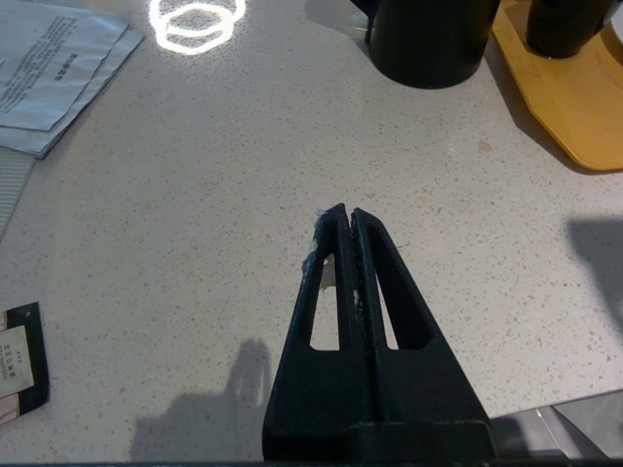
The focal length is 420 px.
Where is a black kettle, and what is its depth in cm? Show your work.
Pixel: (426, 37)
Endpoints: (367, 44), (485, 44)
Span in pixels = 485 − 367 = 118 px
Actual span ≈ 12.8 cm
Distance = focal length × actual span ÷ span in pixels = 420 × 12.8 ÷ 118 = 45.6 cm
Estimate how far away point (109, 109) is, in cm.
46.1
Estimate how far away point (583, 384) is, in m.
0.32
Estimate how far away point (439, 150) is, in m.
0.43
